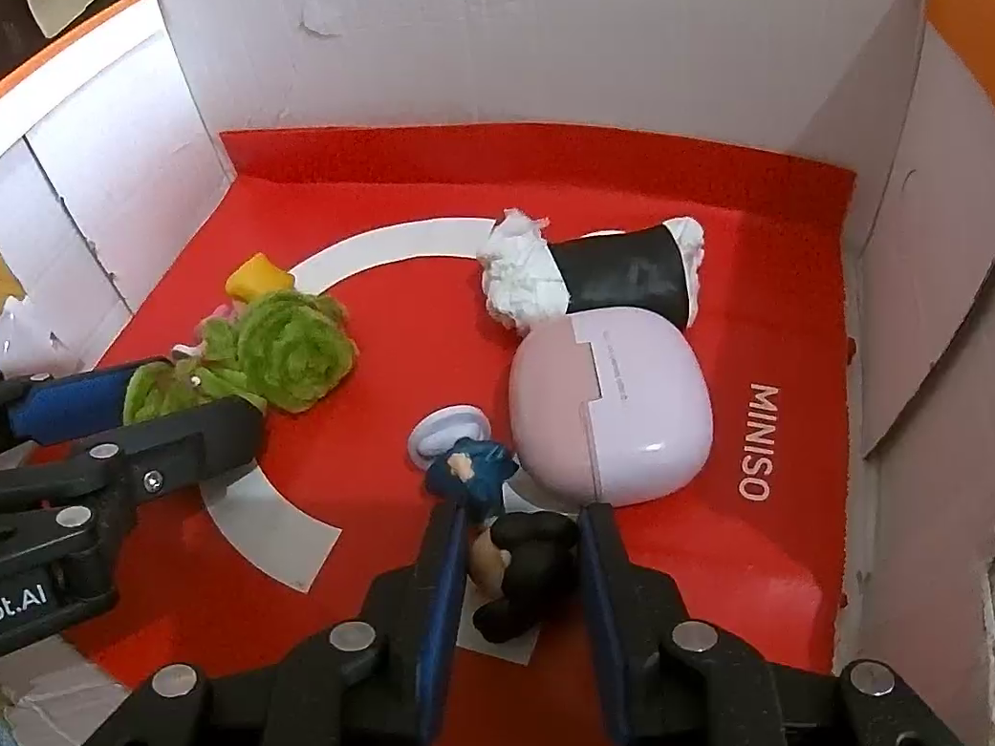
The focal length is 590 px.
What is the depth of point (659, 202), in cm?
19.1
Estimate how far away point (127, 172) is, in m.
0.189
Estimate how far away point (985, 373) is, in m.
0.083
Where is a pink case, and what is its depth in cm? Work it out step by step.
Position in the image: (609, 391)
Edges: (511, 424), (706, 391)
Size in pixels = √((706 − 511)² + (424 − 391)²) = 198 px
Physical size ≈ 4.4 cm
Distance from the camera = focal length × physical size / size in pixels = 590 × 4.4 / 198 = 13.1 cm
